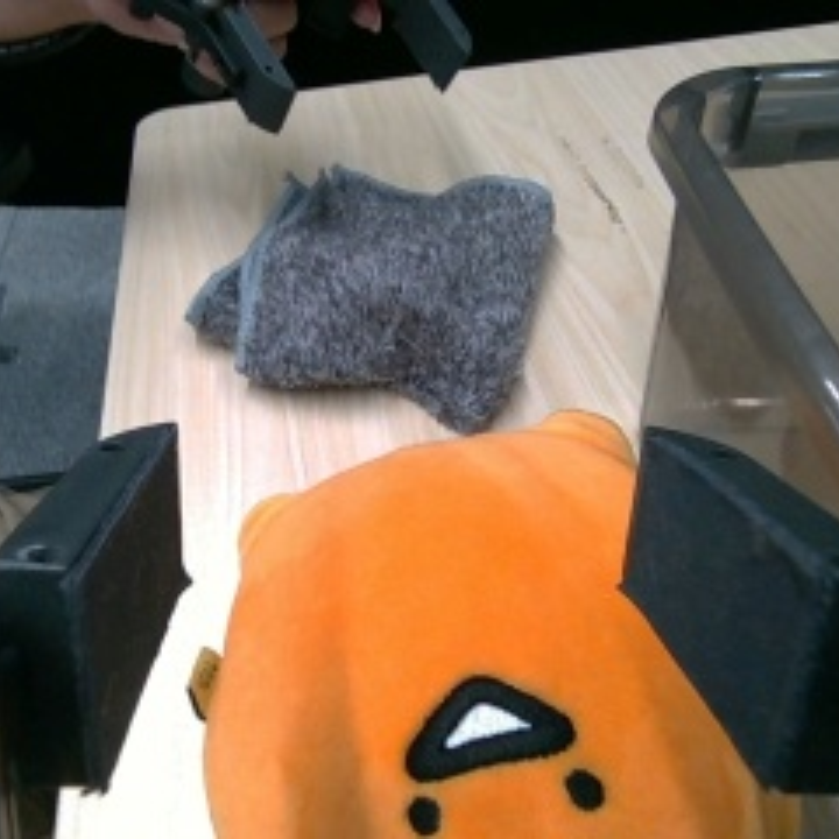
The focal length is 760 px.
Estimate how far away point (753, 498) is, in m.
0.078
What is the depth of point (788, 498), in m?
0.079
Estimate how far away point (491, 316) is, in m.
0.332
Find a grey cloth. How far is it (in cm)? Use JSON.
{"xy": [375, 291], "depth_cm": 30.4}
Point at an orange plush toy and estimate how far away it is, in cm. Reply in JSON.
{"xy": [459, 700], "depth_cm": 12.8}
